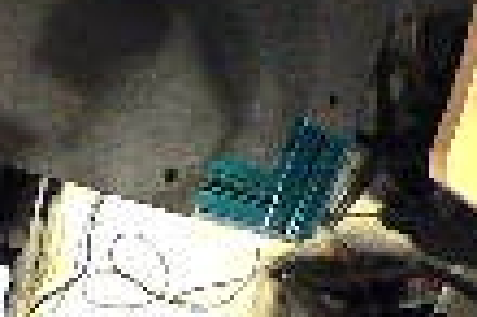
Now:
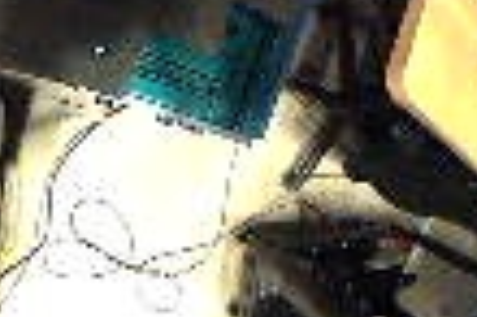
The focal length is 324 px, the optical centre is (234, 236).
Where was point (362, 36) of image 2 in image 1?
[400, 74]
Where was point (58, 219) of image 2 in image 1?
[97, 252]
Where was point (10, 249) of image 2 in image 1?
[50, 278]
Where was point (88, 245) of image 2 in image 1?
[125, 277]
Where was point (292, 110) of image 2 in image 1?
hidden
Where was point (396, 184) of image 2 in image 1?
[430, 238]
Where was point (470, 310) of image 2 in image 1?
out of view
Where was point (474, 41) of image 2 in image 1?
out of view
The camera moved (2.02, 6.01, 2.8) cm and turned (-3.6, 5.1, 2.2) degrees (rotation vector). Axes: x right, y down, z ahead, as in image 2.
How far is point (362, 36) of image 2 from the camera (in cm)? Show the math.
Same point in image 1: (400, 74)
Lens distortion: too large to triangulate
Depth ~ 107.6 cm
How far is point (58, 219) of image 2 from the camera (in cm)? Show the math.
Same point in image 1: (97, 252)
Lens distortion: too large to triangulate
Depth ~ 94.3 cm
